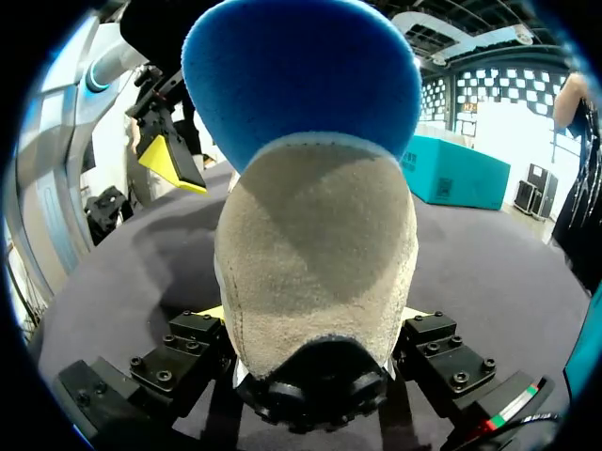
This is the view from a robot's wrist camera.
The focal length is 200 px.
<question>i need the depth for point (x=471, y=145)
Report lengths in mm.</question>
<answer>approximately 4103 millimeters</answer>
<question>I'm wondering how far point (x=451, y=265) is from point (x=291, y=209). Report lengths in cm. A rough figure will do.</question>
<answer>approximately 23 centimeters</answer>
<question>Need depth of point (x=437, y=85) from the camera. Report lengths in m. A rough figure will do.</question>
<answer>approximately 4.20 meters</answer>
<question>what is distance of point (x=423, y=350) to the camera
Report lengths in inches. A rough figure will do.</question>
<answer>approximately 2 inches</answer>
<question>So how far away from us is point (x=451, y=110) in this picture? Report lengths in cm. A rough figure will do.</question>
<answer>approximately 422 centimeters</answer>
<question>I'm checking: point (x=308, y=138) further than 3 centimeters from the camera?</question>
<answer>yes</answer>
